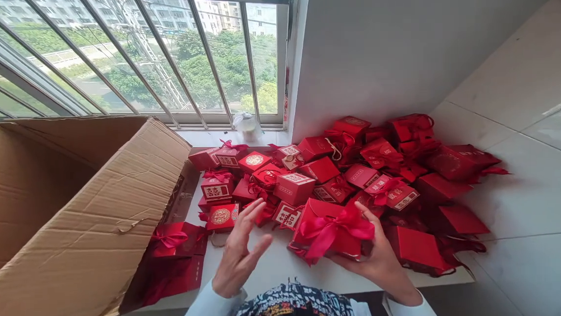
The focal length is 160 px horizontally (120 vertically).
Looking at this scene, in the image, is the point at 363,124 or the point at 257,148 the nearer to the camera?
the point at 363,124

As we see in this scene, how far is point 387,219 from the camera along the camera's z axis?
53.3cm

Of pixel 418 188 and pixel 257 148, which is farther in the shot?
pixel 257 148

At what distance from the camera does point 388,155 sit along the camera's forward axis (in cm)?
45.4

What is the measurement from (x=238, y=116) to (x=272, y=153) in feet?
0.842

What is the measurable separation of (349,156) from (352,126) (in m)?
0.146

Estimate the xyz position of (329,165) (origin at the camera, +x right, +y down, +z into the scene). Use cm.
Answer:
(17.1, 3.6, 53.2)

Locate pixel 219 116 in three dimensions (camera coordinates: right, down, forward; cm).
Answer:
(-29.5, -26.9, 76.5)

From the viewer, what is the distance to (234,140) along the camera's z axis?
0.920 m

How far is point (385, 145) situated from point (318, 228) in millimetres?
404

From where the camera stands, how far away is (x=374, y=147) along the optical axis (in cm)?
47.6

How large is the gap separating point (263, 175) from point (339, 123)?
0.353 meters

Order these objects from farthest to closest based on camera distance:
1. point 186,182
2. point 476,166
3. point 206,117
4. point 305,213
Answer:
point 206,117 → point 186,182 → point 476,166 → point 305,213

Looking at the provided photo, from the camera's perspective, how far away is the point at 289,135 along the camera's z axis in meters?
0.771

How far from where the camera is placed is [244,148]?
638mm

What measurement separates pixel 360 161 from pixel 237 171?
0.510m

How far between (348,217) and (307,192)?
269mm

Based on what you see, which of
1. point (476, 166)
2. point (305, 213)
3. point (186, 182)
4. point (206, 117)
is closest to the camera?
point (305, 213)

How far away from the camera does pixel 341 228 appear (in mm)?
228

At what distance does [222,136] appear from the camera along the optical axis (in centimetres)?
92.1

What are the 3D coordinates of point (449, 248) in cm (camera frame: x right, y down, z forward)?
(49.9, 35.6, 44.8)

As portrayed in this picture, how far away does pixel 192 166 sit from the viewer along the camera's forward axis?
680 mm
